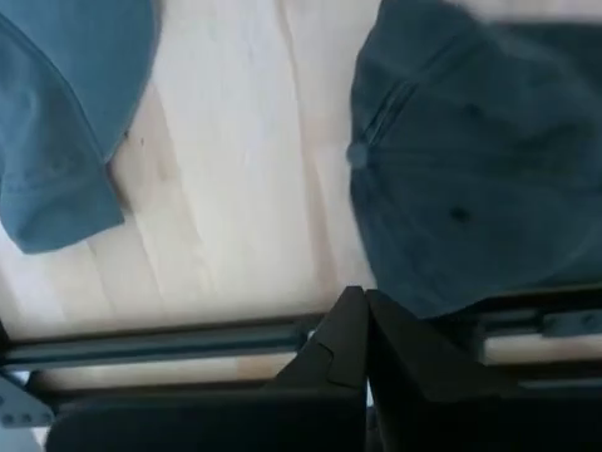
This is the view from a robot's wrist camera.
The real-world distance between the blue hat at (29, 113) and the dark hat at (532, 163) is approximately 28.9 cm.
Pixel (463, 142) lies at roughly 22.1 cm from the camera.
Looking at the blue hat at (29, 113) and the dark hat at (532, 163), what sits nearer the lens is the dark hat.
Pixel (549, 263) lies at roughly 21.9 cm from the camera.
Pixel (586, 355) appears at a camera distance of 26.5 cm.
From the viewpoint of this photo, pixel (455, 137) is 22.1 cm away.
